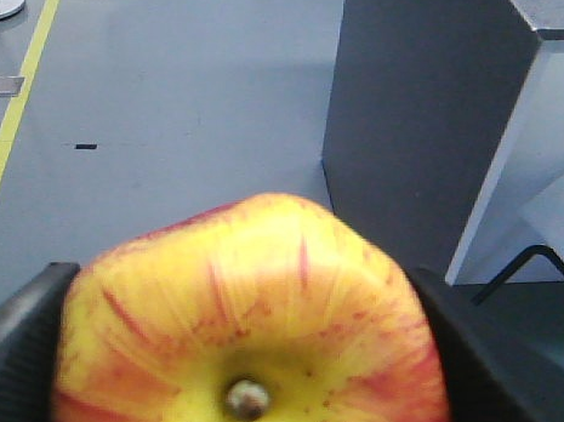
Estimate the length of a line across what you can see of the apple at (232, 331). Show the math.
Physical span ≈ 5.7 cm
Opposite edges: (61, 331), (429, 331)
Span in pixels = 429 - 61 = 368 px
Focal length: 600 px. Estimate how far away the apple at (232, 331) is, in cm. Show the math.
Depth = focal length * physical span / span in pixels = 600 * 5.7 / 368 = 9.3 cm
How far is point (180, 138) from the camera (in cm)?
187.3
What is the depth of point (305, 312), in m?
0.089
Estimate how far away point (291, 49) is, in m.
2.258
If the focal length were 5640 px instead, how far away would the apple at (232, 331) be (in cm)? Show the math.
Depth = focal length * physical span / span in pixels = 5640 * 5.7 / 368 = 87.4 cm
